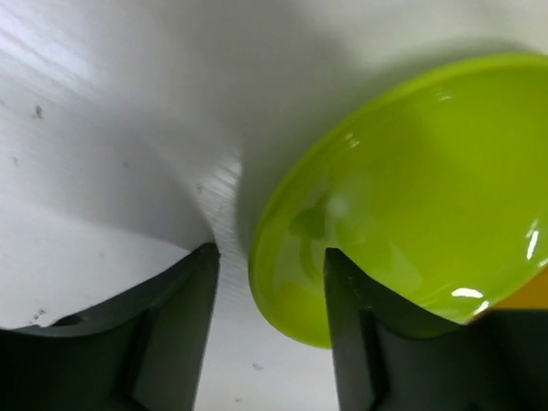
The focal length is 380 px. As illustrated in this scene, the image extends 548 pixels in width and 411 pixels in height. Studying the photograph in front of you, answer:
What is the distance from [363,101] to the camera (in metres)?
0.120

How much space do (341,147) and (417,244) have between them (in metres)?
0.070

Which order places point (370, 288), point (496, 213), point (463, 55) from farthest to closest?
1. point (496, 213)
2. point (463, 55)
3. point (370, 288)

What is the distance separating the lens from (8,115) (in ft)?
0.332

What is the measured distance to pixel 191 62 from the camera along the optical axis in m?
0.102

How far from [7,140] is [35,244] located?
0.041m

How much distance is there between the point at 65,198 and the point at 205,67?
0.062 m

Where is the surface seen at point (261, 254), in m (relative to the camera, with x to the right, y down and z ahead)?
(-0.004, 0.018, 0.140)

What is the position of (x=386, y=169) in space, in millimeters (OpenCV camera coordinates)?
(40, -13, 134)

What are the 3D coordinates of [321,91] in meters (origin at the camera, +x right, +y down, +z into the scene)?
(0.015, -0.035, 0.115)

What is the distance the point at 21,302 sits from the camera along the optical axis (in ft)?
0.480

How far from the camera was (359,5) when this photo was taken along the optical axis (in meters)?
0.101

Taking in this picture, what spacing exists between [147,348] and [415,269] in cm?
13.6

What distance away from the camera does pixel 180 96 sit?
0.108 metres

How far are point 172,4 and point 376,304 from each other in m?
0.087

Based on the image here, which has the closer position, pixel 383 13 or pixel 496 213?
pixel 383 13

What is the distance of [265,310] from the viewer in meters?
0.154

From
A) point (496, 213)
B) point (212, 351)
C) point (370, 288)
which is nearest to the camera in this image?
point (370, 288)

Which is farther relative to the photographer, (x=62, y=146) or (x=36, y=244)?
(x=36, y=244)

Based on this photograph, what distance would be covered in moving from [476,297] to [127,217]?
17.5 cm

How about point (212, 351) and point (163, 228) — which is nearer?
point (163, 228)

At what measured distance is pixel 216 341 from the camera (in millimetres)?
191

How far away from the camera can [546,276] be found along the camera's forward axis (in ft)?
0.597
